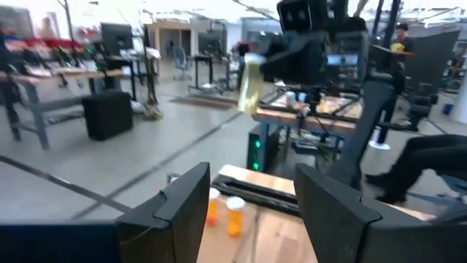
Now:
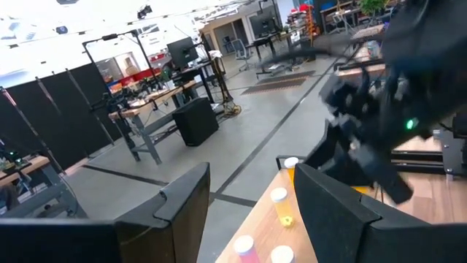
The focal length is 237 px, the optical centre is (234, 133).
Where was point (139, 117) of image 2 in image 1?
[35, 89]
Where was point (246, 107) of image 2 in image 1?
[168, 116]
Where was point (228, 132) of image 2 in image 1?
[141, 136]
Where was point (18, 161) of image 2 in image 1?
out of view
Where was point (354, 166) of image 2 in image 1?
moved
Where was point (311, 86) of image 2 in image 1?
[233, 115]
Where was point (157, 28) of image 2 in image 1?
[97, 3]
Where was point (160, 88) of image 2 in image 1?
[77, 65]
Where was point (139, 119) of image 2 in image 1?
[36, 91]
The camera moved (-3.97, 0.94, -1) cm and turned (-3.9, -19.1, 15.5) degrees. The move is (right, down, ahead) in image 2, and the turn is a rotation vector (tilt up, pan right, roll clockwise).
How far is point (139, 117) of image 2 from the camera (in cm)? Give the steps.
Same point in image 1: (35, 89)
Lens distortion: small
Corrected for the turn = (35, 89) rotated by (3.9, 19.1, -15.5) degrees = (137, 118)
Shift in x = 137 - 139 = -2 px, too small to triangulate
Estimated depth ≈ 332.0 cm
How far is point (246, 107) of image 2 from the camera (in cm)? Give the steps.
Same point in image 1: (168, 116)
Lens distortion: small
Corrected for the turn = (168, 116) rotated by (3.9, 19.1, -15.5) degrees = (243, 108)
Shift in x = 243 - 246 = -3 px, too small to triangulate
Estimated depth ≈ 434.2 cm
